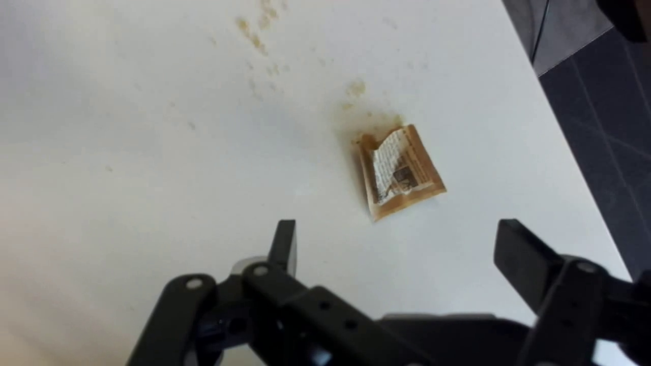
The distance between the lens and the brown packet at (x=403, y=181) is 23 centimetres.
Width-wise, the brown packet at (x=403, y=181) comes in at 4 centimetres.
